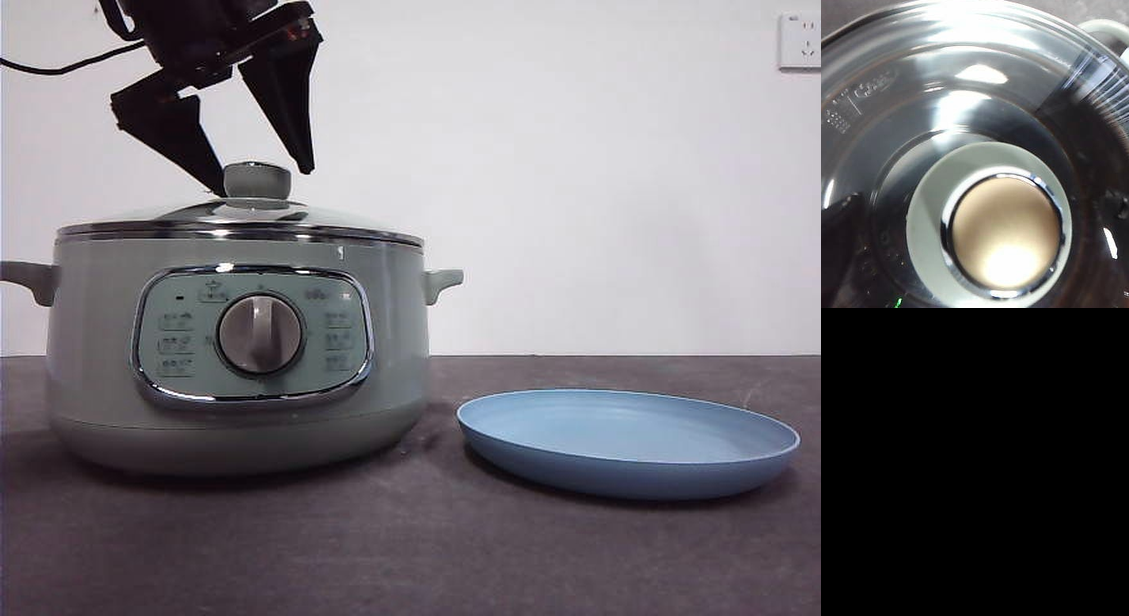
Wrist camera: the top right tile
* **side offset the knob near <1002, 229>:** 0.5 cm to the right
